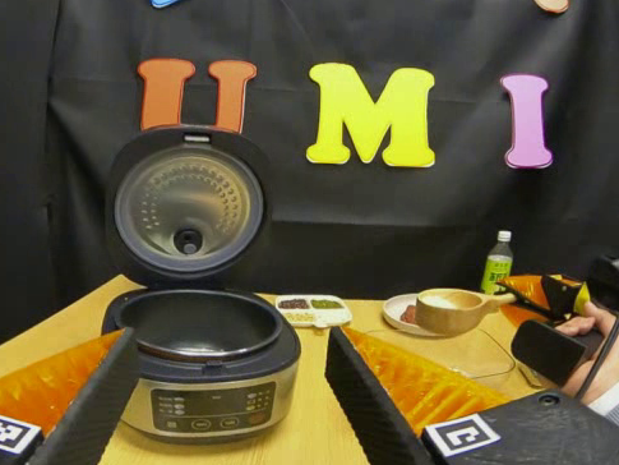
**What distance is the open rice cooker at 206,364 from the camera at? (Unit: cm) Roughly is fine. Don't use digits.**
thirty-eight centimetres

**If you measured from the camera, how much farther would the spot at 277,18 be than the spot at 38,343? (Unit: cm) Roughly is fine. Don't use digits.**
forty-two centimetres

**Estimate the distance from the camera to the spot at 81,182. (Unit: cm) Roughly is fine. Don't use digits.**
ninety-nine centimetres

**What distance is the spot at 574,53 from the camera at? (Unit: cm) Roughly is fine. Don't use digits.**
ninety-nine centimetres

**I want to know how far the spot at 252,59 is from the camera. (Unit: cm) Roughly is fine. Don't use digits.**
ninety-nine centimetres

